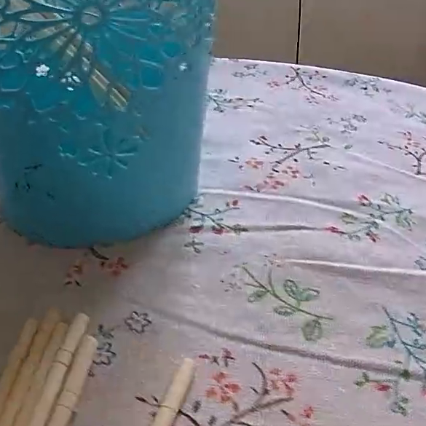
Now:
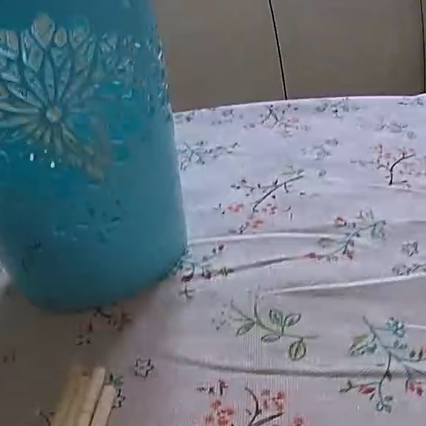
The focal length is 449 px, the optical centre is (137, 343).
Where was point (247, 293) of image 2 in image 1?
[261, 258]
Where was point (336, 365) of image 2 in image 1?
[353, 354]
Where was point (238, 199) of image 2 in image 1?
[257, 156]
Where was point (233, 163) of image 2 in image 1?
[253, 117]
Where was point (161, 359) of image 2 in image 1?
[160, 315]
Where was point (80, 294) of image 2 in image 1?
[75, 228]
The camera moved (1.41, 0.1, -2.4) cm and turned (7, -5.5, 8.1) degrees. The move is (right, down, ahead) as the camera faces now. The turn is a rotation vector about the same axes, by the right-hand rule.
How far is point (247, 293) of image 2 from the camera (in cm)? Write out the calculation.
In image 1: (261, 258)
Lens distortion: too large to triangulate
Estimated depth: about 19.9 cm
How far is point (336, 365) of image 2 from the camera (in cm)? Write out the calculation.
In image 1: (353, 354)
Lens distortion: too large to triangulate
Estimated depth: about 16.1 cm
